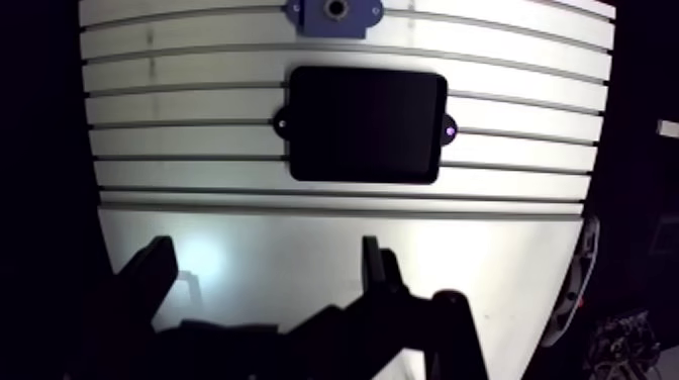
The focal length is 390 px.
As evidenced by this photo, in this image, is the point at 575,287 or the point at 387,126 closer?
the point at 387,126

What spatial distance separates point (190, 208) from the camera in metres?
0.544

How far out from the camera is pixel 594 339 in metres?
1.863

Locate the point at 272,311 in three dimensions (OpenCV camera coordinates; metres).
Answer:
(-0.104, 0.182, 0.612)

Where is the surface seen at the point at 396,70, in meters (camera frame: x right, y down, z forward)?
(0.077, -0.165, 0.469)

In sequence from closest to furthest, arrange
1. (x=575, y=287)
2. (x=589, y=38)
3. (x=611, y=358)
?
(x=589, y=38) < (x=575, y=287) < (x=611, y=358)

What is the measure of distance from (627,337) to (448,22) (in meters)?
2.453

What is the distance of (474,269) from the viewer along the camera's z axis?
23.13 inches

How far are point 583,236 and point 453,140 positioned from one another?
30.6cm

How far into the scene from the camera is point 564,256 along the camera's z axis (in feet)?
1.895

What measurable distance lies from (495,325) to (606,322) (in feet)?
6.249

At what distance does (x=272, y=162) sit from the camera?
524 mm

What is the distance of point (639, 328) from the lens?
71.59 inches

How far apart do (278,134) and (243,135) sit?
5.1cm

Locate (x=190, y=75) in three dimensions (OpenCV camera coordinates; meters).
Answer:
(-0.193, -0.167, 0.472)

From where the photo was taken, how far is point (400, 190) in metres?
0.543

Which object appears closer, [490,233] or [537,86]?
[537,86]

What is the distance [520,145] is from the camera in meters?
0.515

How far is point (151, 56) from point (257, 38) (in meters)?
0.153

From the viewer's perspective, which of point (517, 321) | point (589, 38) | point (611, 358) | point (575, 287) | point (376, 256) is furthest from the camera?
point (611, 358)

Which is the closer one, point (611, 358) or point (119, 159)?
point (119, 159)

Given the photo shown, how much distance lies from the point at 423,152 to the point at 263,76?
0.235m

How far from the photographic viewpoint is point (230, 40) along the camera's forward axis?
0.455m
